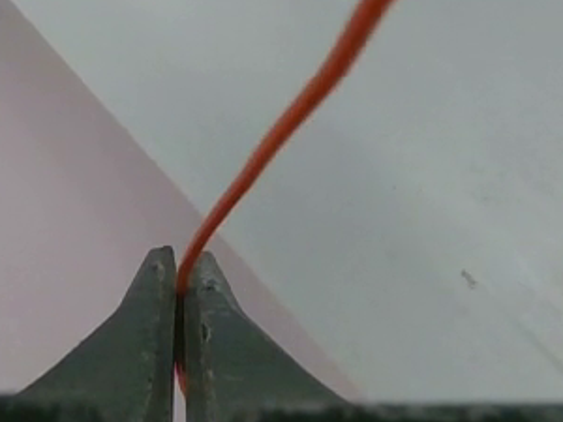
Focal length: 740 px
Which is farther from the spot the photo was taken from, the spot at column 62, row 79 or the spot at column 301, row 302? It would be the spot at column 62, row 79.
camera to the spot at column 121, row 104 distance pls Looks like 15.8 inches.
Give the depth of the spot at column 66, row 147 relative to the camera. That's 17.2 inches.
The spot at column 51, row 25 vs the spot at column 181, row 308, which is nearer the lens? The spot at column 181, row 308 is the nearer one.
